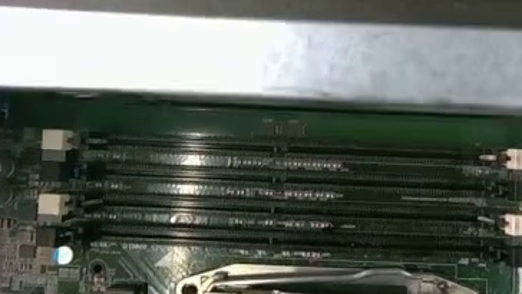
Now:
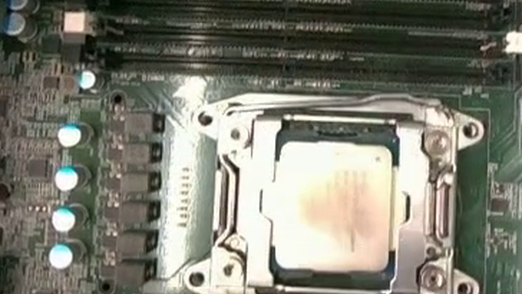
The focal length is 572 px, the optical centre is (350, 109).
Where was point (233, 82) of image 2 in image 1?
[218, 251]
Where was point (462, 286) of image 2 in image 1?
out of view
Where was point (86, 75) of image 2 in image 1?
[63, 251]
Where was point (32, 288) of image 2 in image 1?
out of view
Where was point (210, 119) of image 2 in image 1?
[194, 291]
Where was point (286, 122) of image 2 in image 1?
out of view
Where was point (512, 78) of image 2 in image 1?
[511, 259]
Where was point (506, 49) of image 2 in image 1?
[505, 229]
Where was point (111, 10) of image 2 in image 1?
[89, 180]
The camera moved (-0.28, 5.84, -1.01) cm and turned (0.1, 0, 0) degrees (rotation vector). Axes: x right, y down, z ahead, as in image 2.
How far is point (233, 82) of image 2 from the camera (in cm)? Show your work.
Match in image 1: (218, 251)
Lens distortion: small
With the camera's turn undone = (218, 251) rotated by (-0.1, 0, 0) degrees = (218, 252)
Parallax in y = 252 − 82 = 170 px
Pixels from centre = 252 − 109 = 143 px
Depth = (focal length × move down − pixels from centre × move ahead) / parallax = (572 × 5.84 − 143 × (-1.01)) / 170 = (3340.48 − (-144.43)) / 170 = 3484.91 / 170 = 20.5 cm
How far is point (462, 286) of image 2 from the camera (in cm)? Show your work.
Match in image 1: out of view, so can't triangulate
Depth by eye ≈ 20.0 cm
